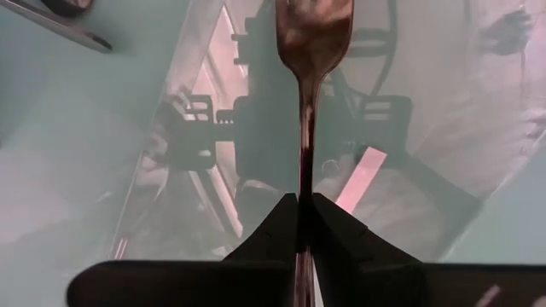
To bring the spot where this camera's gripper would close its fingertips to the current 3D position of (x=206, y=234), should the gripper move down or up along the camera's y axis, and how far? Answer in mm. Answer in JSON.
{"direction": "down", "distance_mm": 20}

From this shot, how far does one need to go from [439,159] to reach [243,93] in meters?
0.093

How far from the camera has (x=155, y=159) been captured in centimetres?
12.2

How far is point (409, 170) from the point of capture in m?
0.127

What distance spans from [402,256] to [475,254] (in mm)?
119

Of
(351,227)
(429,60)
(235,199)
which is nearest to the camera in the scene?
(351,227)

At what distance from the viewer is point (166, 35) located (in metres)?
0.104

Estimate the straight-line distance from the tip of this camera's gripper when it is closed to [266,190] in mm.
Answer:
24

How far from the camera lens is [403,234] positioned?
0.139m

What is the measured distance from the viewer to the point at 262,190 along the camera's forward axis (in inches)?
5.06

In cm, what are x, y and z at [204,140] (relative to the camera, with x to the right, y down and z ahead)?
(-3.1, -0.7, 11.9)

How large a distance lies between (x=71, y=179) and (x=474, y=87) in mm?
181

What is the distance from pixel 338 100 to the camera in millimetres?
114

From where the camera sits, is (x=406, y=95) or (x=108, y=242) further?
(x=108, y=242)

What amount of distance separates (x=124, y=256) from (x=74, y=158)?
5.5 centimetres

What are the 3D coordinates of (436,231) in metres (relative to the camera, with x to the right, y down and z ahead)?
(0.082, 0.038, 0.139)

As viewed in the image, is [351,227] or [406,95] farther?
[406,95]

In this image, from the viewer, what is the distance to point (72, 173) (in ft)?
0.407

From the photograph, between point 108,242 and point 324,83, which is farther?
point 108,242

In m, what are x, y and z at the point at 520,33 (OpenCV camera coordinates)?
(0.096, -0.048, 0.107)

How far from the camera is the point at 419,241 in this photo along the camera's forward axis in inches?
5.55

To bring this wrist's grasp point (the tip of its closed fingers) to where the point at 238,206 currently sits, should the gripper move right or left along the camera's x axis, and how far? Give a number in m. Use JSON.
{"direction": "left", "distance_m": 0.028}

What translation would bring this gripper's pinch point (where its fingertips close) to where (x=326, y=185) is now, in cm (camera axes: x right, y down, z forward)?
(1.3, -0.6, 1.9)

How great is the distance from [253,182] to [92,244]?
89 millimetres

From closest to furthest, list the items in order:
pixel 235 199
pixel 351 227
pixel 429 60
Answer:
pixel 351 227 < pixel 429 60 < pixel 235 199

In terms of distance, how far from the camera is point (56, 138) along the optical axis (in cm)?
11.8

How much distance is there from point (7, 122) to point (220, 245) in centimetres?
10.6
